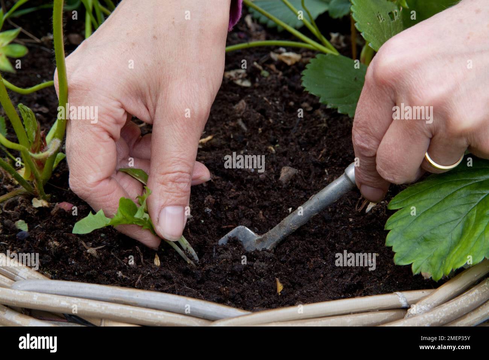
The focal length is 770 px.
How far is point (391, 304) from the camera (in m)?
0.340
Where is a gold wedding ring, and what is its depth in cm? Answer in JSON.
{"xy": [442, 166], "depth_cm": 36.8}
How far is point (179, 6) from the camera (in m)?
0.393
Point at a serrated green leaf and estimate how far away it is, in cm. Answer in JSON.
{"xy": [335, 81], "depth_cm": 49.6}
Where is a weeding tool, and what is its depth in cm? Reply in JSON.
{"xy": [294, 216], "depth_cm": 41.1}
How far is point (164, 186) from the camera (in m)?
0.380
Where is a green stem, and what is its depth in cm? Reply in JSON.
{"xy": [269, 44], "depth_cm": 52.4}
